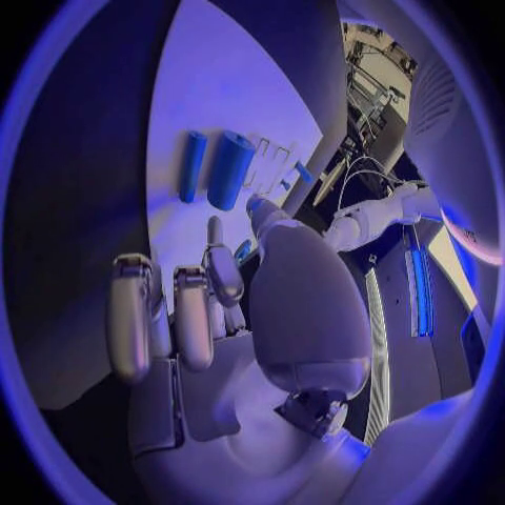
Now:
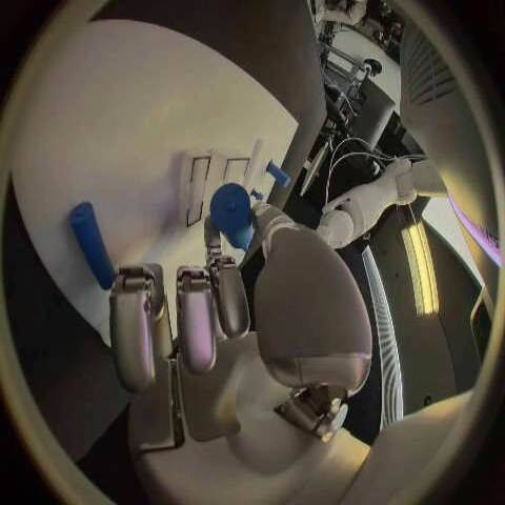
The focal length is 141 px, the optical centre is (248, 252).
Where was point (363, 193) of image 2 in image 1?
[372, 206]
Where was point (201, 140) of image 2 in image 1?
[263, 128]
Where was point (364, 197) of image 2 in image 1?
[372, 210]
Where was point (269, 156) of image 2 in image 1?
[298, 155]
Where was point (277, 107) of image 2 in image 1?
[310, 119]
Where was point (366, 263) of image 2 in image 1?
[369, 284]
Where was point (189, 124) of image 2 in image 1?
[260, 115]
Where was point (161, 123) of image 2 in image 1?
[248, 107]
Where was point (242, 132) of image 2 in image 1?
[286, 131]
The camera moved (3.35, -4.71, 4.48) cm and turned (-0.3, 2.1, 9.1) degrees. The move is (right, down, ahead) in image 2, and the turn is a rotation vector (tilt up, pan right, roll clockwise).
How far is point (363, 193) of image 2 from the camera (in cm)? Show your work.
Same point in image 1: (372, 206)
Lens distortion: too large to triangulate
Estimated depth ≈ 31.3 cm
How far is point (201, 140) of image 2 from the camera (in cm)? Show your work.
Same point in image 1: (263, 128)
Lens distortion: too large to triangulate
Estimated depth ≈ 10.2 cm
